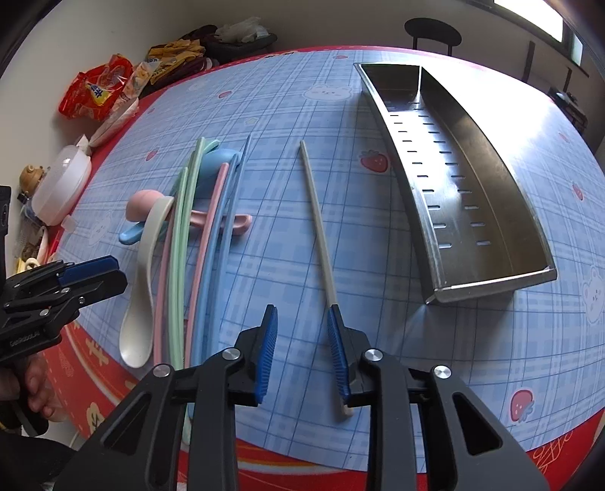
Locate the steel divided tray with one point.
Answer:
(487, 279)

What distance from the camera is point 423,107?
21.3cm

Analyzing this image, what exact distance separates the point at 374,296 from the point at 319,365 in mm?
55

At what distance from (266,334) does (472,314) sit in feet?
0.427

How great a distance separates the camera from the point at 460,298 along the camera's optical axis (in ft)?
0.295

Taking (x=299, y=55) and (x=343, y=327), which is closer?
(x=343, y=327)

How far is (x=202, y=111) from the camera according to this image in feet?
1.022

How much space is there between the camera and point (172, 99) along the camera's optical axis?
1.318 feet

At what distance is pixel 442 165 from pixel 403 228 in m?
0.083

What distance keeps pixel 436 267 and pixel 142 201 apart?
23.2cm

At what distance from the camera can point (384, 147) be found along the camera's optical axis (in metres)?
0.192

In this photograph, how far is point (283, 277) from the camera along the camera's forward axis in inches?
6.23

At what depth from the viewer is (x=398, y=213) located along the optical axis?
6.34 inches

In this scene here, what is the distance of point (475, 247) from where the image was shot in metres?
0.135

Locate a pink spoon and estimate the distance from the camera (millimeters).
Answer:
(141, 198), 176 millimeters

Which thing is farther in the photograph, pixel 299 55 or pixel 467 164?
pixel 299 55

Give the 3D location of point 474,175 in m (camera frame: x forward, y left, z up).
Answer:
(0.159, -0.157, 0.068)

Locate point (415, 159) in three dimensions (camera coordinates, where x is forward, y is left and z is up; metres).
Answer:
(0.178, -0.103, 0.082)

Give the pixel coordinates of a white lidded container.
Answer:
(61, 185)

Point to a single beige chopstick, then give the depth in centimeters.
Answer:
(317, 223), 17.0 centimeters

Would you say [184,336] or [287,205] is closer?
[184,336]

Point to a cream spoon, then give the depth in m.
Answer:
(145, 264), 0.152 m
